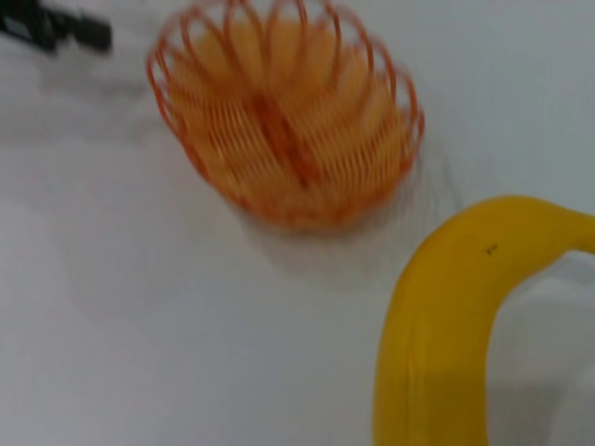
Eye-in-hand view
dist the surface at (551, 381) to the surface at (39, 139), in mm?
317 millimetres
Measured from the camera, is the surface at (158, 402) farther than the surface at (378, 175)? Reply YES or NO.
NO
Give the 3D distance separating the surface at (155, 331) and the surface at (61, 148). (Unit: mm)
145 millimetres
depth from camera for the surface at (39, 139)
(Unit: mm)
353 millimetres
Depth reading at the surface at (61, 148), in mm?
349 millimetres
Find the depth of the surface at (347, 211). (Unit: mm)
278 millimetres
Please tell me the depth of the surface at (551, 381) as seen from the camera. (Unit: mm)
254 millimetres
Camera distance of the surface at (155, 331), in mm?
275 millimetres
